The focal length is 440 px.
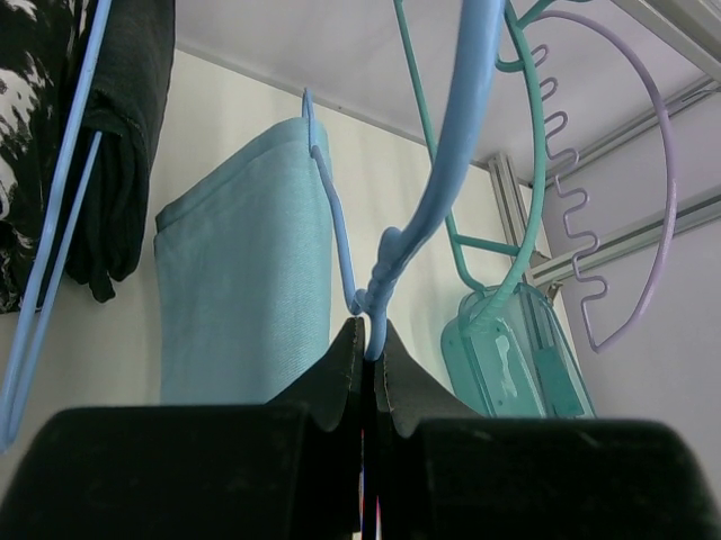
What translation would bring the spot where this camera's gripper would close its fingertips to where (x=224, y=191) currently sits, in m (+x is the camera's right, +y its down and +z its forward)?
(-0.119, -0.085, 0.217)

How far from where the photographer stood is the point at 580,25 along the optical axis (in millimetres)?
689

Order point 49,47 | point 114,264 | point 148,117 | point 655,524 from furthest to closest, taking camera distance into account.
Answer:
1. point 114,264
2. point 148,117
3. point 49,47
4. point 655,524

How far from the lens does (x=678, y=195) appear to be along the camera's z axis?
83.8 cm

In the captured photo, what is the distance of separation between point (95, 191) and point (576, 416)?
0.77 metres

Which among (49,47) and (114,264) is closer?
(49,47)

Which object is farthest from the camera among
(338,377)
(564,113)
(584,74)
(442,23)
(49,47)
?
(564,113)

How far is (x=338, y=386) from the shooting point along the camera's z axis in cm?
8.7

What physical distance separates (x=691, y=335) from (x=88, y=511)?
976mm

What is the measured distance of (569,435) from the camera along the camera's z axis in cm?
3.2

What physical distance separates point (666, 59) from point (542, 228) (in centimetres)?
40.3

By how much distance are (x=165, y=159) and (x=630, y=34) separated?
2.463 ft

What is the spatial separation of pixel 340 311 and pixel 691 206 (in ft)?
1.78

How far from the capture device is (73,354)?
1.423 ft

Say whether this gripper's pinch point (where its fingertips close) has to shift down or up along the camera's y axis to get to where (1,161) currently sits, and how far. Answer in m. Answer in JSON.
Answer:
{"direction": "up", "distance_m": 0.066}

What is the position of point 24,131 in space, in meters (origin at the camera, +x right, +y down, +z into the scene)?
(-0.160, -0.065, 0.204)

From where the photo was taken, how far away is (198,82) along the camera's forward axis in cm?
63.8

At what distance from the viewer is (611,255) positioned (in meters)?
0.74

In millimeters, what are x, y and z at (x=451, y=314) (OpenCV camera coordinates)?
(145, 75, 755)

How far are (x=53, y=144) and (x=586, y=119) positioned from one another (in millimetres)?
949

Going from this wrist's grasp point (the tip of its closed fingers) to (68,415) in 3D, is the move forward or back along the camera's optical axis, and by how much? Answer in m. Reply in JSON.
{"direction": "back", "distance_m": 0.116}

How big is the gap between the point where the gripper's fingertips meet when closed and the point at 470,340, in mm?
519

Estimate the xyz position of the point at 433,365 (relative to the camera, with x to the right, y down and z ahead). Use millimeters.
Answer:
(105, 148, 690)

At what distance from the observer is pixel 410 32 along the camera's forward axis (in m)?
0.68

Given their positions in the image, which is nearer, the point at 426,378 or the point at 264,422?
the point at 264,422

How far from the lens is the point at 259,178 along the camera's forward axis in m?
0.32

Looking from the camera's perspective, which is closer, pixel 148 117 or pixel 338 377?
pixel 338 377
